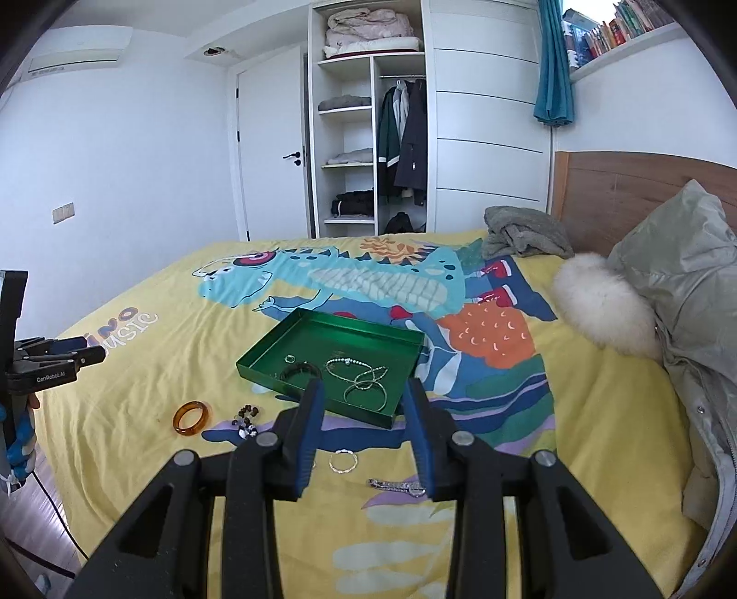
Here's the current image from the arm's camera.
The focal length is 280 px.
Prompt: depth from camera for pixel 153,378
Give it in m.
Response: 0.469 meters.

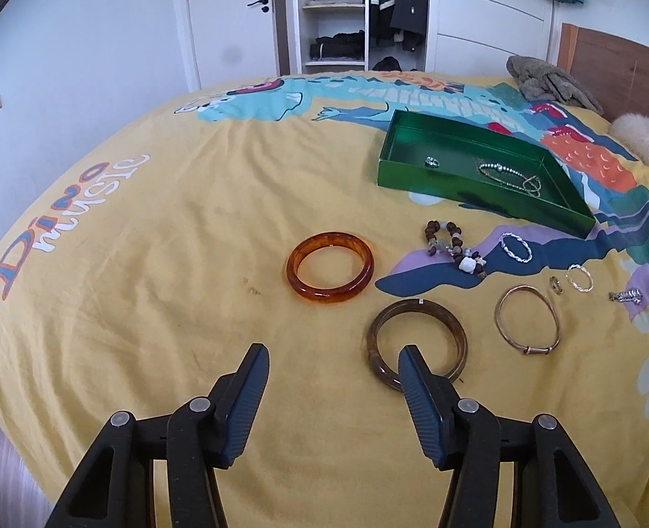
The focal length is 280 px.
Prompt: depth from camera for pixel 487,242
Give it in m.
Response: 0.250 meters.

